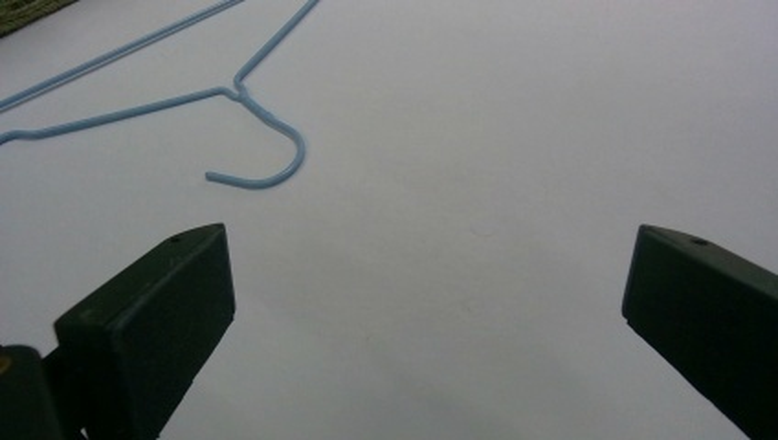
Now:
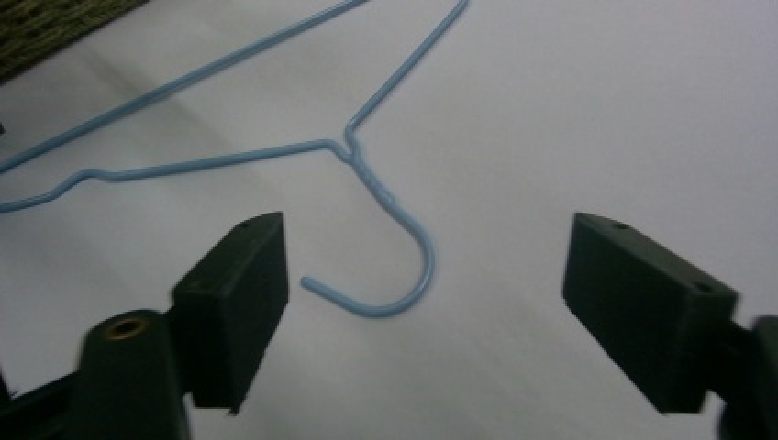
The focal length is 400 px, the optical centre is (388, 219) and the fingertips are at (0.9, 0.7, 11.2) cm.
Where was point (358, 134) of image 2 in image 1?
[245, 81]
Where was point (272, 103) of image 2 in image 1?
[174, 70]
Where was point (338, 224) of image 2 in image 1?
[232, 140]
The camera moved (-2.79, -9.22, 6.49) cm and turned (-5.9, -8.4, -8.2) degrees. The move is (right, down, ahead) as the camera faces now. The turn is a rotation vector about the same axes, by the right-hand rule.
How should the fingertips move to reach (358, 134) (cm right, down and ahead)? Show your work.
Same point in image 1: (245, 81)
Lens distortion: small
With the camera's turn undone = (245, 81) rotated by (5.9, 8.4, 8.2) degrees = (327, 24)
Shift in y = 24 - 134 = -110 px
Pixels from centre = 24 - 219 = -195 px
Depth = (focal length * move down - pixels from centre * move ahead) / shift = (400 * (-9.22) - (-195) * 6.49) / (-110) = (-3688 - (-1265.55)) / (-110) = -2422.45 / (-110) = 22.0 cm
Right of the camera = (x - centre x) * depth / focal length = (358 - 388) * 22.0 / 400 = -1.6 cm
Down from the camera = (y - centre y) * depth / focal length = (134 - 219) * 22.0 / 400 = -4.7 cm
From the fingertips = (right, down, depth) - fingertips = (-1.6, -4.7, 22.0) - (0.9, 0.7, 11.2) = (-2.5, -5.4, 10.8) cm
Is that point where the fingertips would close? no
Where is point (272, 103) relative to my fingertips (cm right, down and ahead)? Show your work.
Same point in image 1: (174, 70)
Lens distortion: small
With the camera's turn undone = (174, 70) rotated by (5.9, 8.4, 8.2) degrees = (262, 7)
Shift in y = 7 - 103 = -96 px
Pixels from centre = 7 - 219 = -212 px
Depth = (focal length * move down - pixels from centre * move ahead) / shift = (400 * (-9.22) - (-212) * 6.49) / (-96) = (-3688 - (-1375.88)) / (-96) = -2312.12 / (-96) = 24.1 cm
Right of the camera = (x - centre x) * depth / focal length = (272 - 388) * 24.1 / 400 = -7.0 cm
Down from the camera = (y - centre y) * depth / focal length = (103 - 219) * 24.1 / 400 = -7.0 cm
From the fingertips = (right, down, depth) - fingertips = (-7.0, -7.0, 24.1) - (0.9, 0.7, 11.2) = (-7.9, -7.7, 12.9) cm
Is that point where the fingertips would close? no
